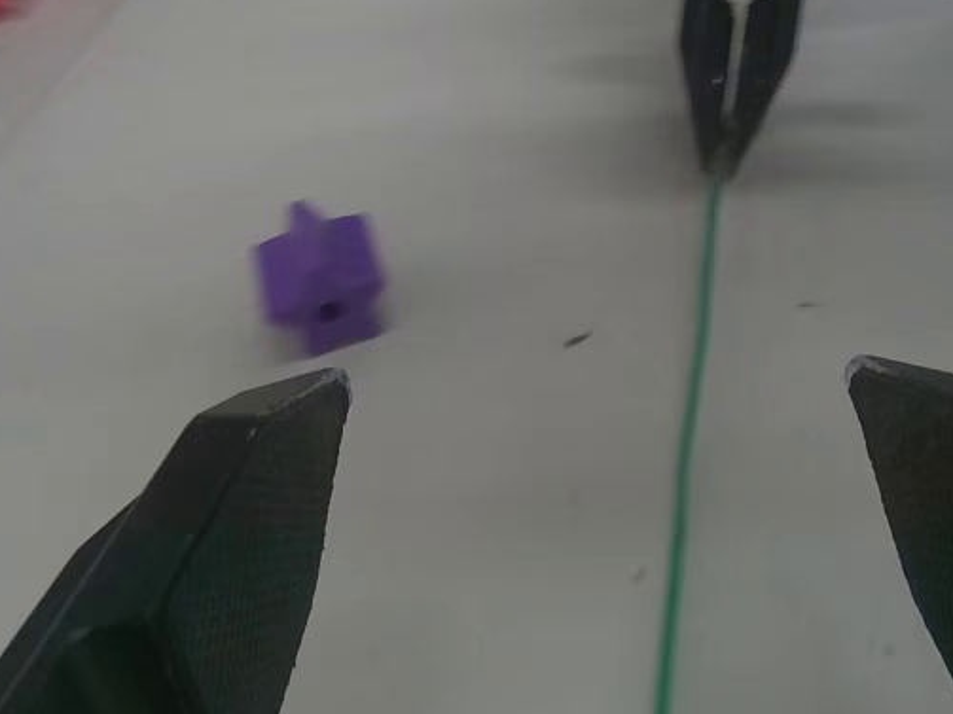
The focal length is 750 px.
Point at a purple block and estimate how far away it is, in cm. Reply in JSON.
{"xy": [319, 269], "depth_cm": 21.6}
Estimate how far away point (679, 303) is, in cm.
21.8
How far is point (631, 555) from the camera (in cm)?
16.7
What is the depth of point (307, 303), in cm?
21.3
